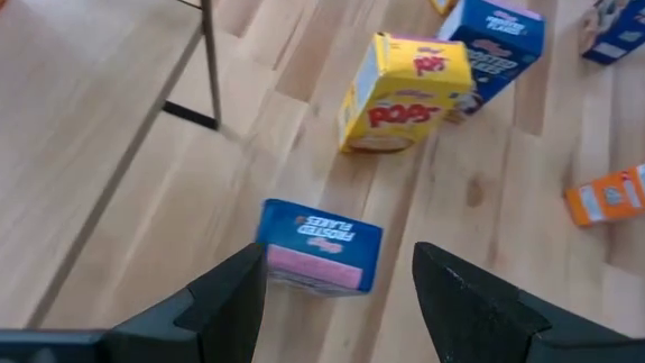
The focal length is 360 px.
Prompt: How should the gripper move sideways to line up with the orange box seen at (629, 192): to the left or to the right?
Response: right

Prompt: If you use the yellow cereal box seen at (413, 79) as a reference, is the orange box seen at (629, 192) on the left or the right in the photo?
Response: right

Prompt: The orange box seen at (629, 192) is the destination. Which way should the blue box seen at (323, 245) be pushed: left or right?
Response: right

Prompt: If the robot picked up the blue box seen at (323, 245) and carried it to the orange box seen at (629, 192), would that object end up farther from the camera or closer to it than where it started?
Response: farther

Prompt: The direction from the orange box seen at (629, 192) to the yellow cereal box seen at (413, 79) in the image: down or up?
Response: up

